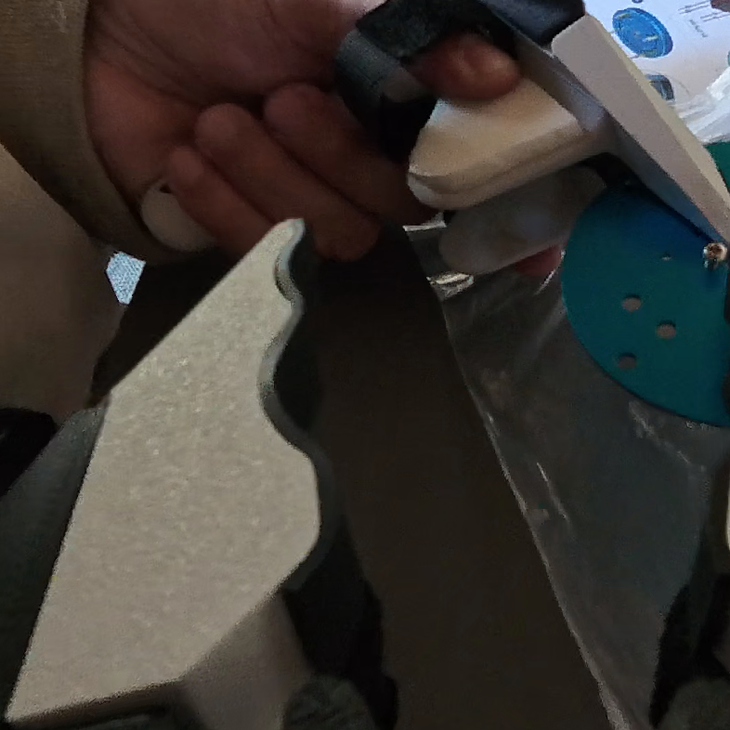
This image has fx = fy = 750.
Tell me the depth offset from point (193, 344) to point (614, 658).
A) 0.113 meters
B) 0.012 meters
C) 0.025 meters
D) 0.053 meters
D)
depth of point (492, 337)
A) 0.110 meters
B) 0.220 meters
B)
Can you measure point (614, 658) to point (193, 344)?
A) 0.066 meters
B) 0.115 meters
B)
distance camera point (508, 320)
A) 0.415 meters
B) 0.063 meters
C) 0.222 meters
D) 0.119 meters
C)
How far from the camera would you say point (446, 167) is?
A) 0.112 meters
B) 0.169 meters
B)
